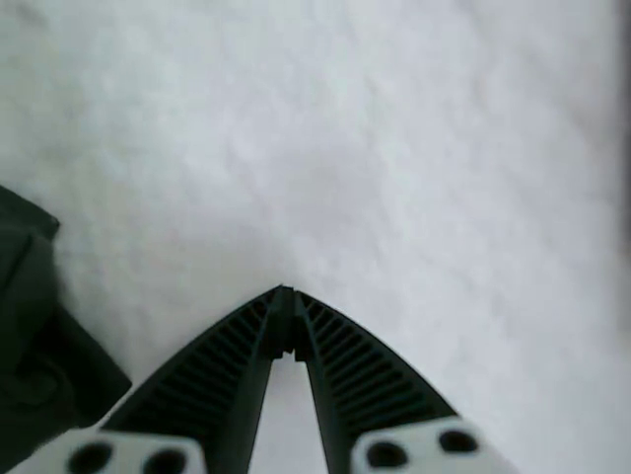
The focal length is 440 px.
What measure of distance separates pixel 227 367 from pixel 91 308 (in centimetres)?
6.8

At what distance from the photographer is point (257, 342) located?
0.11 m

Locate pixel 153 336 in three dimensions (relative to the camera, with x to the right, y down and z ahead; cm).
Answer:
(-5.1, 3.1, 14.2)

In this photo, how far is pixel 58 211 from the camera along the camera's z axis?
0.448 feet

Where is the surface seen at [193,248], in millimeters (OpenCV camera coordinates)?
(-37, 3, 137)

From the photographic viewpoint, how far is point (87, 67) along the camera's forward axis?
0.13m

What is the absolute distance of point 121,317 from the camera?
14.1 cm

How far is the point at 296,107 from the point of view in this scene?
5.26 inches

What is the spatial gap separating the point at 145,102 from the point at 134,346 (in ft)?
0.25

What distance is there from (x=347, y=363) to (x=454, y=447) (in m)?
0.03

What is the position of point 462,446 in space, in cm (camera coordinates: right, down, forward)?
(2.6, 3.7, 8.0)

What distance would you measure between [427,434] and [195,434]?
42 mm

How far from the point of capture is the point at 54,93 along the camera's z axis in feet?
0.43

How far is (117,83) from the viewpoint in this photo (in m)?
0.13

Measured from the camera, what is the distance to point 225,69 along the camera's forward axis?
5.13 inches

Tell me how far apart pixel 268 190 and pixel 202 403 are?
2.69 inches

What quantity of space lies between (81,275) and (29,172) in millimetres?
34

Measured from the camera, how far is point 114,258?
13.9cm
